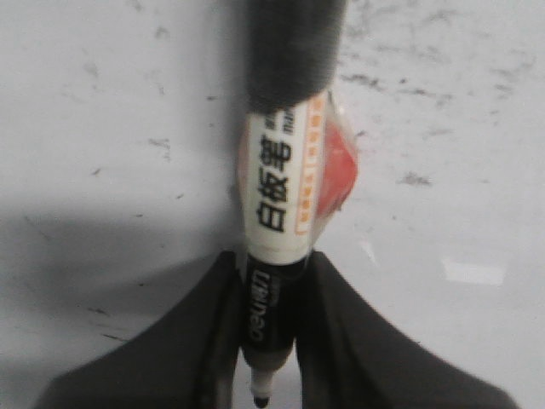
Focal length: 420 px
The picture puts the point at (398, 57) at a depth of 3.8 inches.
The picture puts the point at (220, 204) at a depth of 4.6 inches.
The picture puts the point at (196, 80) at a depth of 4.0 inches.
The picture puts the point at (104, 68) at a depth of 4.0 inches.
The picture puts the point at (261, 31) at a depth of 2.8 inches.
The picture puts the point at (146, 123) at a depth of 4.2 inches.
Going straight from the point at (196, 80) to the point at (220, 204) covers 1.4 inches.
